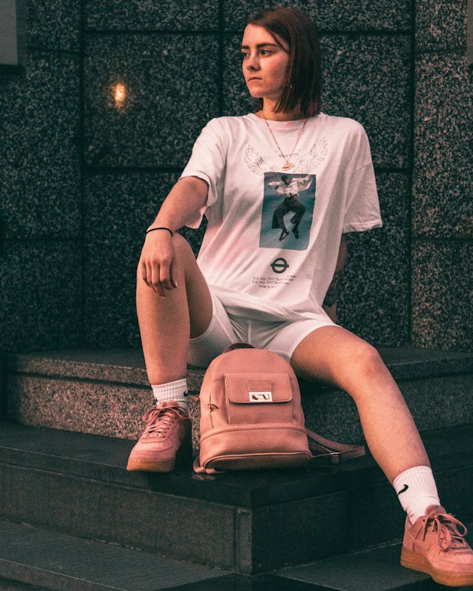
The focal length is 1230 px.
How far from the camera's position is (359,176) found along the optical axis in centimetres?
417

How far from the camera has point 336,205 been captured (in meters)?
4.10

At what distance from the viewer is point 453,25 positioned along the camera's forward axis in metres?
4.93

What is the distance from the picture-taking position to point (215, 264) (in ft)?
13.4

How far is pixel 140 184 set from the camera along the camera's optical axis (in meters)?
5.14

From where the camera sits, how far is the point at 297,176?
13.2 feet

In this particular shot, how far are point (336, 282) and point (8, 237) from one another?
1.39 metres

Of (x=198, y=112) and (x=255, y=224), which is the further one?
(x=198, y=112)

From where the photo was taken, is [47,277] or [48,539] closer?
[48,539]

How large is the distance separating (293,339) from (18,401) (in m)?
1.43

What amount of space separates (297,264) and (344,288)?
3.69 ft

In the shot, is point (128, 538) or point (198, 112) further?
point (198, 112)

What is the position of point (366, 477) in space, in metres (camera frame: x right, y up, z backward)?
(0.39, -0.55, -3.75)

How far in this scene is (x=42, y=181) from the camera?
4998 millimetres

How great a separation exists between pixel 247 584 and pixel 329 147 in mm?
1481

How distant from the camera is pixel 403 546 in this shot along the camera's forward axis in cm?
348

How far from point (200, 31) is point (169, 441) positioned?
206 cm

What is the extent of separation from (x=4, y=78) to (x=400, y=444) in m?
2.32

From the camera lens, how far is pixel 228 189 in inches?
159

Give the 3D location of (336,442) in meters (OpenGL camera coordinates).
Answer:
(0.32, -0.47, -3.92)

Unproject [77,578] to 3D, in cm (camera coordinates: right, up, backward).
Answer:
(-44, -77, -341)
